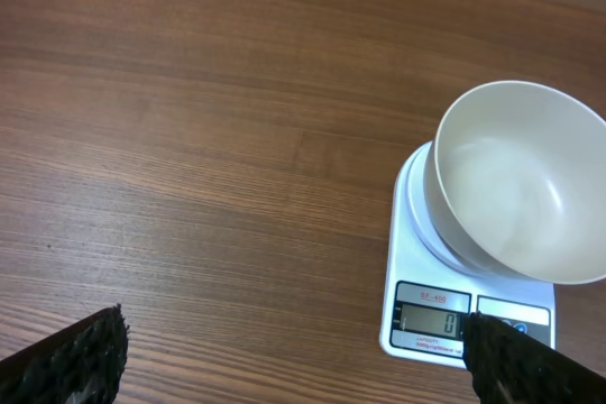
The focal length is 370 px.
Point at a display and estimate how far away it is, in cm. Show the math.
Position in the image: (423, 320)
Opposite edges: (400, 316), (457, 324)
Size in the image = √((457 − 400)² + (324 − 316)²) = 58 px
Real size ≈ 5.0 cm
Distance from the camera = focal length × real size / size in the image = 370 × 5.0 / 58 = 31.9 cm
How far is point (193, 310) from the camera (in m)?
0.310
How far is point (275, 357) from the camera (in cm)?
30.3
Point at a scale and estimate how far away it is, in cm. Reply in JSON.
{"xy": [439, 290], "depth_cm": 31.5}
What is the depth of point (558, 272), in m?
0.278
